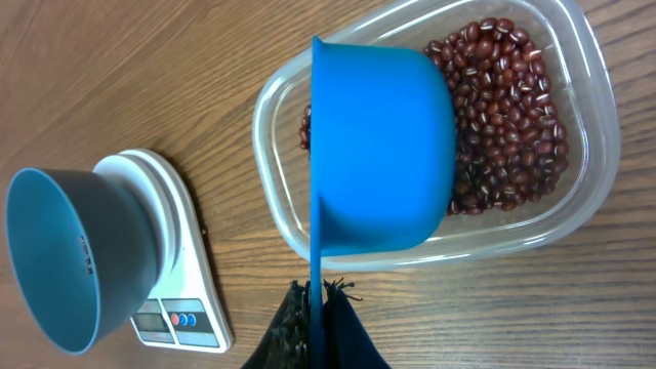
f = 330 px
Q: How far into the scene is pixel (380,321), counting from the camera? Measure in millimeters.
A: 252mm.
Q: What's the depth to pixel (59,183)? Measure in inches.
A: 10.1in.
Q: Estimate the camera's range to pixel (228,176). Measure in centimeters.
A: 30.9cm.
